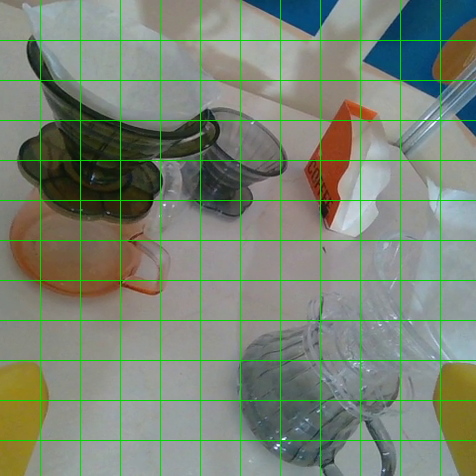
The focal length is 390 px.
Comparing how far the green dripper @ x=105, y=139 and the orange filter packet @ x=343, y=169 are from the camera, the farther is the orange filter packet.
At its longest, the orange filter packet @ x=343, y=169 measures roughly 17.5 centimeters.
